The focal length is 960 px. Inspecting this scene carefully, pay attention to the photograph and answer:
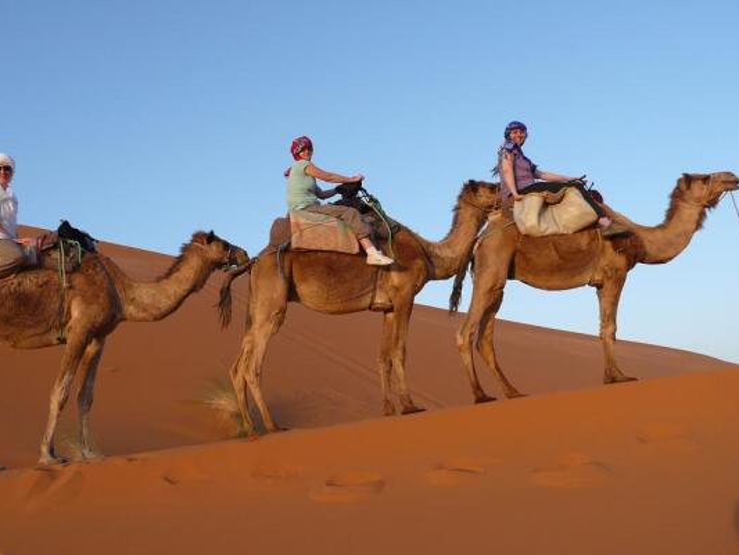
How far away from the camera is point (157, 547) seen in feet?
19.2

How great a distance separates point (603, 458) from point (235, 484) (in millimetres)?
2772

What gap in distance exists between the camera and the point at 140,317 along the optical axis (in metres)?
10.5

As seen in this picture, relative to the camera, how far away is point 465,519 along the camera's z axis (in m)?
5.68

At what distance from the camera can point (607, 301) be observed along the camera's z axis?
10.9 metres

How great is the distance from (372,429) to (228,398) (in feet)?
22.7

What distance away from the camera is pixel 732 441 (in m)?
6.75

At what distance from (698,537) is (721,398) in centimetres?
308

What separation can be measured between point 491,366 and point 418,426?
126 inches

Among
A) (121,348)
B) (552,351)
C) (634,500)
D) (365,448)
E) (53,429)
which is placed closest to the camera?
(634,500)

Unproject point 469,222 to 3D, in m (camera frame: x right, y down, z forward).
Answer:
(1.21, -0.66, 11.66)

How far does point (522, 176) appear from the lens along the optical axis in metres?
11.3

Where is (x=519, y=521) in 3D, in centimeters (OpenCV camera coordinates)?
(86, 140, 554)

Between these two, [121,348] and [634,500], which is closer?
[634,500]

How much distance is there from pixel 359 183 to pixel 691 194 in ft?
13.5

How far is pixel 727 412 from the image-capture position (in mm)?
7572

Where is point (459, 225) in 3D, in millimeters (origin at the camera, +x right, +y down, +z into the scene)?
(1092, -630, 11668)

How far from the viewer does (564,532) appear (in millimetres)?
5264

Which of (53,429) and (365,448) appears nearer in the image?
(365,448)

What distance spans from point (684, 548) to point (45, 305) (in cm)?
704

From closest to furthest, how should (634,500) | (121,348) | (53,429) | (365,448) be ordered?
(634,500) → (365,448) → (53,429) → (121,348)

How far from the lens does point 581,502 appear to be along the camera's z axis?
18.8 feet

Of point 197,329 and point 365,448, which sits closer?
point 365,448
